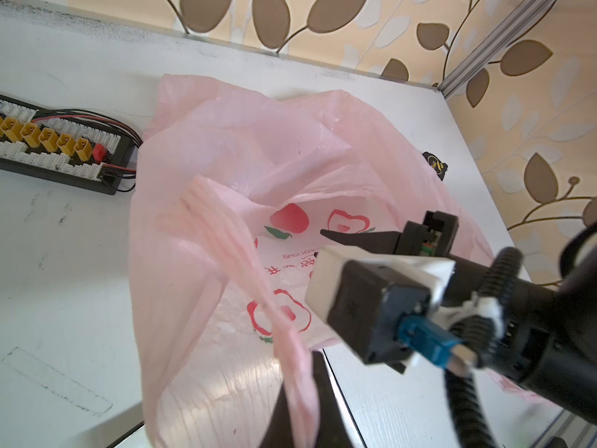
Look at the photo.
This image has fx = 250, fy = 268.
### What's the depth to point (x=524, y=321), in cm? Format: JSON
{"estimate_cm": 13.0}

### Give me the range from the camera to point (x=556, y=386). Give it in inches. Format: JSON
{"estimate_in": 4.8}

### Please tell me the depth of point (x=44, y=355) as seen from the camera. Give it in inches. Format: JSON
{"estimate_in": 8.7}

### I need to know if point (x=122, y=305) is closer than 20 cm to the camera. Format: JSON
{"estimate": false}

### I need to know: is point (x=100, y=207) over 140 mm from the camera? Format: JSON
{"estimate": true}

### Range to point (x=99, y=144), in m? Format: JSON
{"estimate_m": 0.272}

